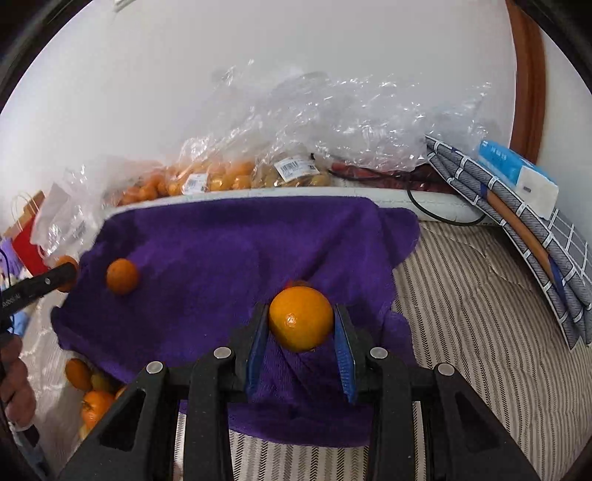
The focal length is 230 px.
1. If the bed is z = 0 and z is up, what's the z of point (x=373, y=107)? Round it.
Its height is 11 cm.
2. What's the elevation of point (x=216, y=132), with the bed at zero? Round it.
It's 9 cm up.
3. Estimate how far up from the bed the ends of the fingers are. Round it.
The drop is 4 cm.
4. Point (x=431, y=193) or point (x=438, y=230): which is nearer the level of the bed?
It's point (x=438, y=230).
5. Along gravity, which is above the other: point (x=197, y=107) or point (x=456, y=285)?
It's point (x=197, y=107).
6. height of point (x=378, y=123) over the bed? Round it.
Its height is 9 cm.
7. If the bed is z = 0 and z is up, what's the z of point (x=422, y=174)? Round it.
Its height is 4 cm.
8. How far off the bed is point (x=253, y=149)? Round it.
Its height is 5 cm.
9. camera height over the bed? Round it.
The camera is at 15 cm.
